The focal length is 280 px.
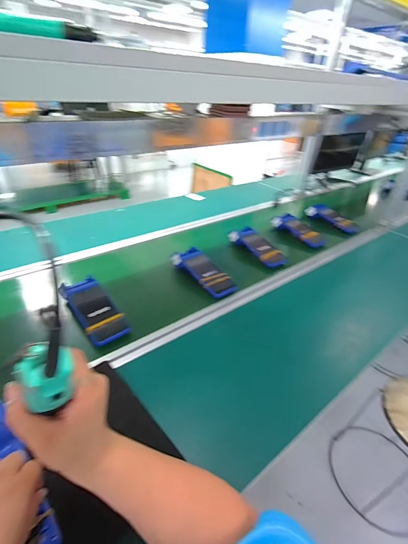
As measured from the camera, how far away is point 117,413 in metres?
0.457

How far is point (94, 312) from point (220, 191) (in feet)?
3.573

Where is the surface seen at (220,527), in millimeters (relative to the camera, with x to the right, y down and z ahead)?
(17, 263, 286)

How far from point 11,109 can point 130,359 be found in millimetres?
497

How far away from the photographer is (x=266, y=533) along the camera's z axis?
291 mm

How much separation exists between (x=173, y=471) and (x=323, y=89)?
1.393 m

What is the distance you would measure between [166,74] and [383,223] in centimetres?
112.3

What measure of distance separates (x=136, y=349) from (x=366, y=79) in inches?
49.24

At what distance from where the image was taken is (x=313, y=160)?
1393 millimetres

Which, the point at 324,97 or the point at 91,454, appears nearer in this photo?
the point at 91,454

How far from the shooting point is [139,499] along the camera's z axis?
287mm

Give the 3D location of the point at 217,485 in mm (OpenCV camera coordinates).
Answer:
(15, 235, 305)

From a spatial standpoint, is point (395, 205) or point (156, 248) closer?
point (156, 248)

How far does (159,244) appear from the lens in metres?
1.002

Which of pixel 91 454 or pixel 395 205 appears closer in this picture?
pixel 91 454

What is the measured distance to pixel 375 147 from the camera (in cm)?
196.9

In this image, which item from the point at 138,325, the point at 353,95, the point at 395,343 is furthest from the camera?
the point at 395,343

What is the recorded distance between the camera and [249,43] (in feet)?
6.975

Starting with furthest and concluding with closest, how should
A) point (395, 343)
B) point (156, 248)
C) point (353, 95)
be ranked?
1. point (395, 343)
2. point (353, 95)
3. point (156, 248)

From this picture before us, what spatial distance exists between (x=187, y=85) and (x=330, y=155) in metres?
1.181

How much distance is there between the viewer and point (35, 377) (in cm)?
20.1

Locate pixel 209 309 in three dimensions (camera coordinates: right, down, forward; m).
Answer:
(0.014, 0.095, 0.705)

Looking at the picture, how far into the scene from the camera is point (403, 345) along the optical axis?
1.602 metres
